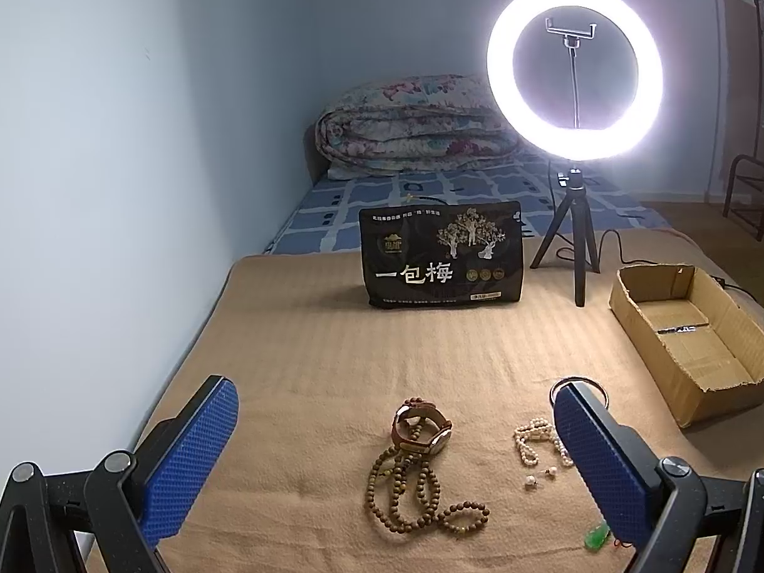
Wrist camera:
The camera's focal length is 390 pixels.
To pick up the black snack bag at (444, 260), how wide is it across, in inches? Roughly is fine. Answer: I'd put it at 6 inches.
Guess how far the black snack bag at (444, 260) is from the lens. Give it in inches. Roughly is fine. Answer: Depth: 22 inches.
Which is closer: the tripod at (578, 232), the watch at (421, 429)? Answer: Looks like the watch.
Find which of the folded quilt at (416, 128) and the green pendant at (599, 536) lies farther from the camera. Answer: The folded quilt is farther.
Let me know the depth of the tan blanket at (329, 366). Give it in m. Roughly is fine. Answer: It's 0.48 meters away.
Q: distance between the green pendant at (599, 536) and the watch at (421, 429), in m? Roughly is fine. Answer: 0.21 meters
